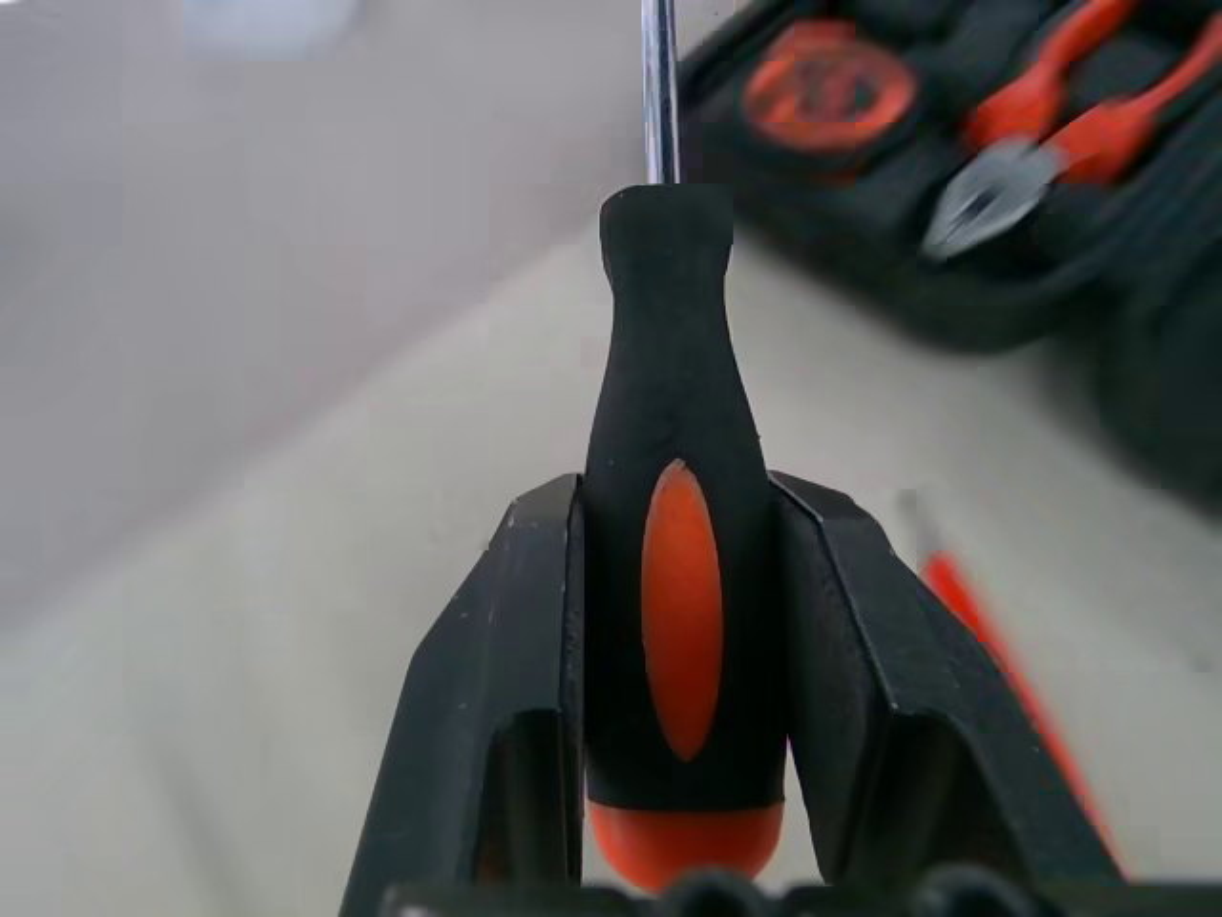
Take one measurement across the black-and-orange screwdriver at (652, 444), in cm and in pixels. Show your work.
Physical size: about 1.9 cm
Edge pixels: (588, 447), (758, 441)
Size in the image = sqrt((758 - 588)^2 + (447 - 441)^2) = 170 px
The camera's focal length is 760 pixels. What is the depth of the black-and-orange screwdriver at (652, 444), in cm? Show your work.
Distance = focal length * physical size / size in the image = 760 * 1.9 / 170 = 8.5 cm
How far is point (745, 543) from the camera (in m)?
0.079
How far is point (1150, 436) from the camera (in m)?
0.168
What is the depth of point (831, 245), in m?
0.207
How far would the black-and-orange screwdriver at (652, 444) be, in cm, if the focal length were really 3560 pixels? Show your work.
Distance = focal length * physical size / size in the image = 3560 * 1.9 / 170 = 39.8 cm
